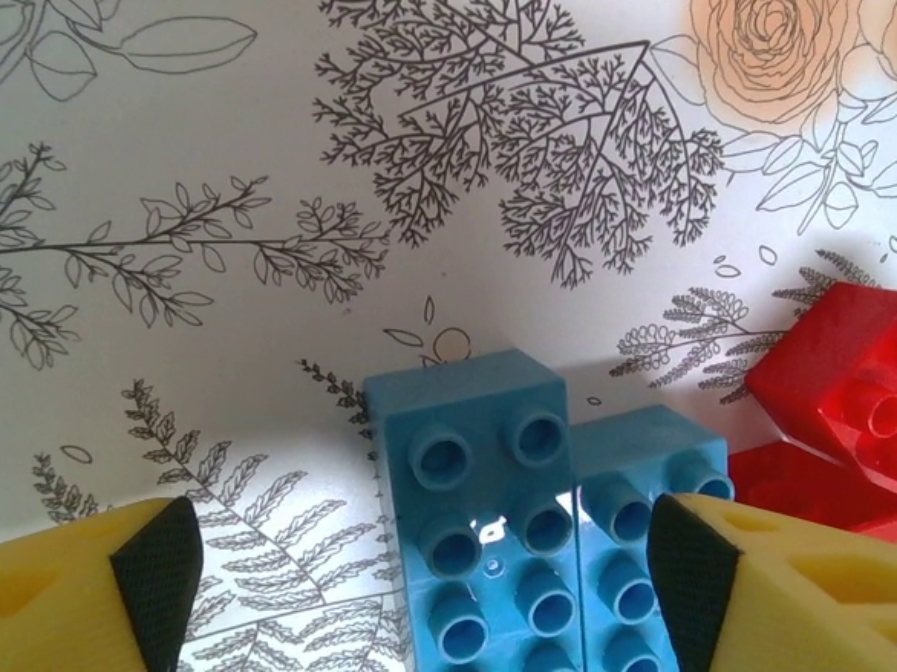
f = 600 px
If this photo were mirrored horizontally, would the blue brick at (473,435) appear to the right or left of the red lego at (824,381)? Right.
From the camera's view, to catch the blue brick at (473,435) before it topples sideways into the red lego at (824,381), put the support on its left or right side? Right.
